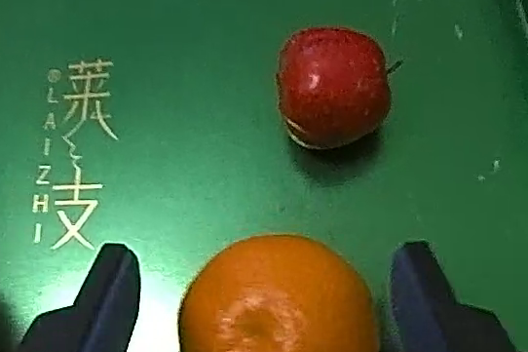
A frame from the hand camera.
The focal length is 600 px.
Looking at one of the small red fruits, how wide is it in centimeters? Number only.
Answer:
3
